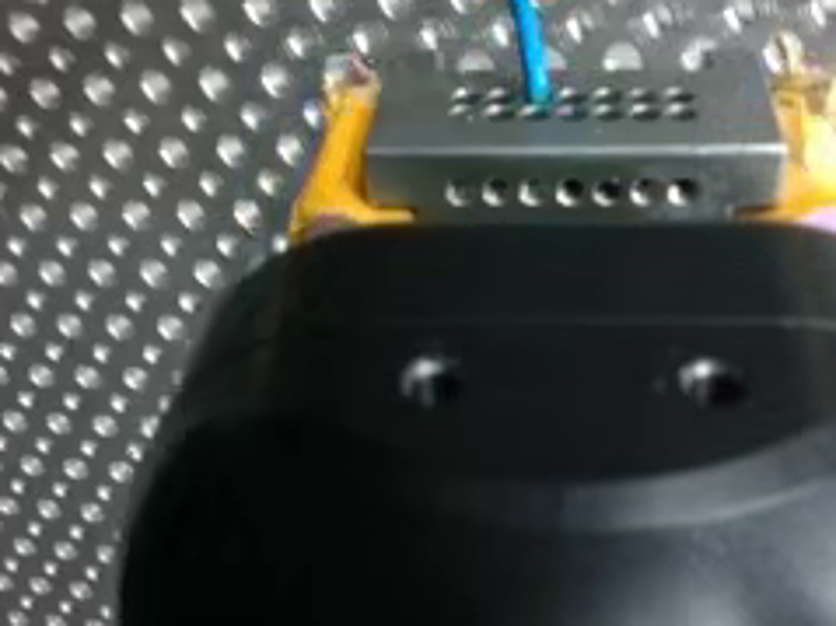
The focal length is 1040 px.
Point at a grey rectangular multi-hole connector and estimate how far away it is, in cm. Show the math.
Pixel: (645, 145)
Edges: (372, 136), (778, 136)
Span in the image = 778 - 372 = 406 px
Physical span ≈ 4.7 cm
Distance = focal length * physical span / span in the image = 1040 * 4.7 / 406 = 12.0 cm
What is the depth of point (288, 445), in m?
0.073
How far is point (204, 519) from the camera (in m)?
0.074
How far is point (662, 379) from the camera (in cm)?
7.5
